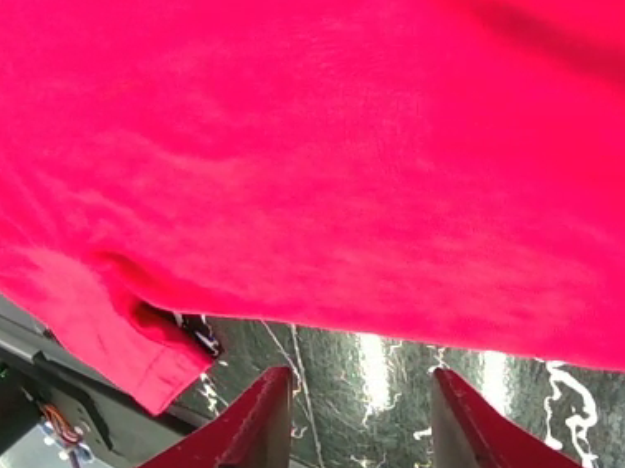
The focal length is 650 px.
Input: Tell me the distance from the viewpoint to the surface at (114, 129). Answer in millimeters. Format: JSON
Output: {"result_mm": 285}
Input: Tell me the distance from the viewpoint to the surface at (587, 100). Answer in millimeters. Format: JSON
Output: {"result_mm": 162}
Input: Tell me the distance from the viewpoint to the surface at (440, 192). Answer in millimeters. Format: JSON
Output: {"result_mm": 200}
Input: Tell me the distance from the viewpoint to the surface at (316, 425). Answer in millimeters. Format: JSON
Output: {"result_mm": 346}
Input: Tell me the distance from the viewpoint to the surface at (101, 172). Answer in millimeters. Format: JSON
Output: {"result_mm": 307}
Input: Tell me the distance from the viewpoint to the surface at (389, 98). Answer in millimeters. Format: JSON
Output: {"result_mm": 193}
Input: Tell me if the surface at (300, 181) is nearer to the camera than 500 mm. Format: JSON
Output: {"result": true}
Input: Give me the direct distance from the surface at (440, 192) to the surface at (300, 181). Answer in millimeters. Format: JSON
Output: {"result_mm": 55}
